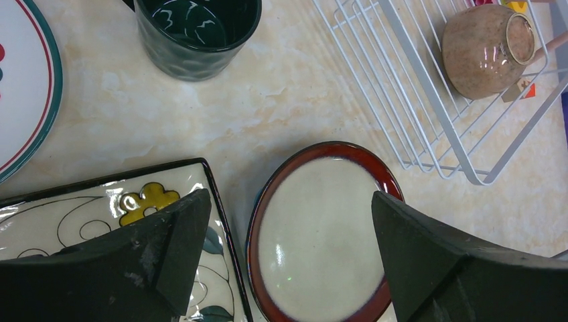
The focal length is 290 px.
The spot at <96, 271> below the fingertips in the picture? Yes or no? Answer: yes
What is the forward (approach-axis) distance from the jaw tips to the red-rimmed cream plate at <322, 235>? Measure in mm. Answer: about 53 mm
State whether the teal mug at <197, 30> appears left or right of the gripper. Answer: left
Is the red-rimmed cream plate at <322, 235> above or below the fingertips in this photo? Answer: below
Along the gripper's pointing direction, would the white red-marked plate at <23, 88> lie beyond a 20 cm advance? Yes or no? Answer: no
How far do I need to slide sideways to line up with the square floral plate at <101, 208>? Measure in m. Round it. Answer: 0.15 m to the left
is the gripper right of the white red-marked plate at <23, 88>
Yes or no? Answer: yes
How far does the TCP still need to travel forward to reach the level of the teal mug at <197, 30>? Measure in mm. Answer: about 192 mm
